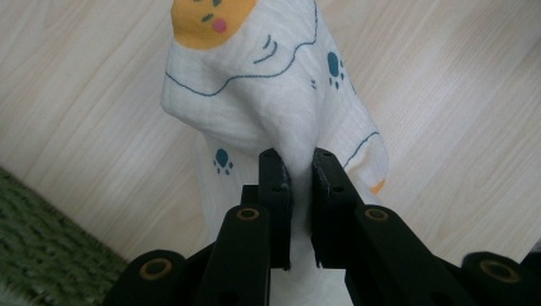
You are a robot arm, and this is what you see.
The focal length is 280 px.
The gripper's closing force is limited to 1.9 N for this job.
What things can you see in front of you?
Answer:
I can see a patterned white cloth, a pale wood-look surface, a green textured patch that looks like a mat or artificial grass, and my black gripper.
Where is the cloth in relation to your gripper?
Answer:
The cloth is pinched between the two jaws of my gripper.
Estimate how far the white cloth at <268, 96> lies from the surface at <350, 144> in the physical scene. Measure in millimetres.
Answer:
The Euclidean distance from the surface at <350, 144> to the white cloth at <268, 96> measures 53 millimeters.
the depth at the surface at <46, 135>? Measure in millimetres.
Answer:
From the lens, the surface at <46, 135> is about 214 millimeters away.
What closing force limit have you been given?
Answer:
1.9 N
Of the surface at <513, 207> and the white cloth at <268, 96>, which sits deeper in the scene?
Answer:
Of the surface at <513, 207> and the white cloth at <268, 96>, the more remote from the camera is the surface at <513, 207>.
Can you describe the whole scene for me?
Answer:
My black gripper is closed on a white cloth printed with blue paw prints, wavy blue lines and a yellow-orange face with a pink cheek. Beneath it is a pale surface with a wood grain. A green, grassy-looking patch fills the lower left corner.
